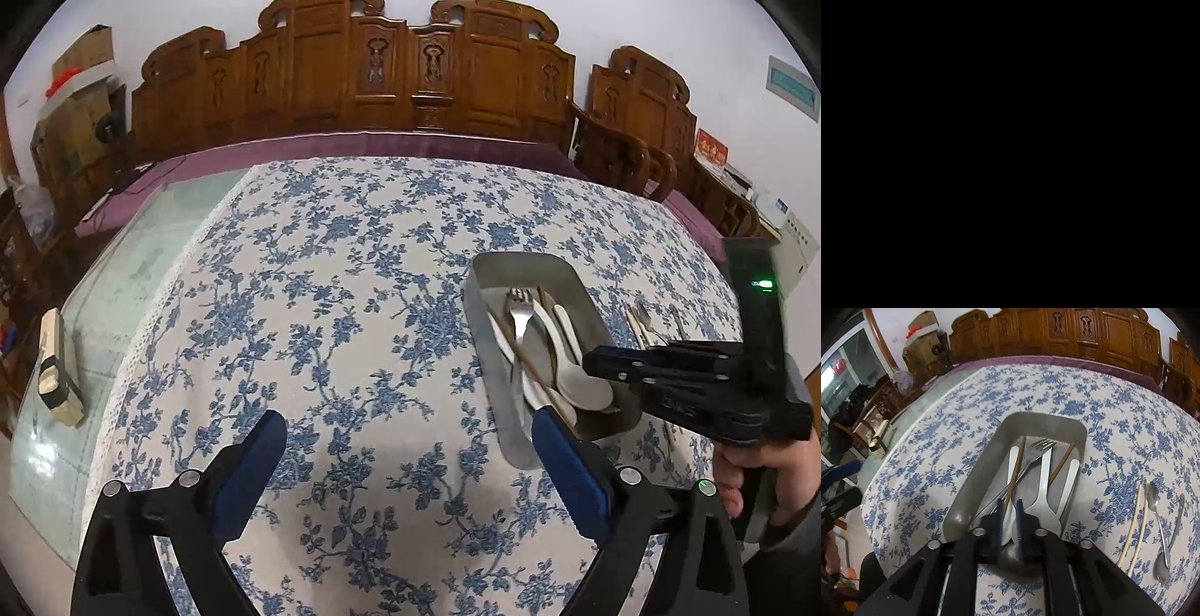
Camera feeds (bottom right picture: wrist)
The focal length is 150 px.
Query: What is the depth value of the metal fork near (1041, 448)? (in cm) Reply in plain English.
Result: The metal fork near (1041, 448) sits 20.6 centimeters from the camera.
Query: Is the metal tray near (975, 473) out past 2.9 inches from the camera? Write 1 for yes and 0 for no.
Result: 1
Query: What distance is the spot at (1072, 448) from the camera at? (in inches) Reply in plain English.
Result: The distance between the lens and the spot at (1072, 448) is 8.5 inches.
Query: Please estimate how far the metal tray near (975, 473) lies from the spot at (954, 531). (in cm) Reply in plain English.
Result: Measured point to point, the metal tray near (975, 473) and the spot at (954, 531) are 7.6 centimeters apart.
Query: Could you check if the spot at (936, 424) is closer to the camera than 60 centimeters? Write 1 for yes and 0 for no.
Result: 1
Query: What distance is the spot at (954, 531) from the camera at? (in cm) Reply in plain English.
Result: In camera coordinates, the spot at (954, 531) has a depth of 15.5 centimeters.
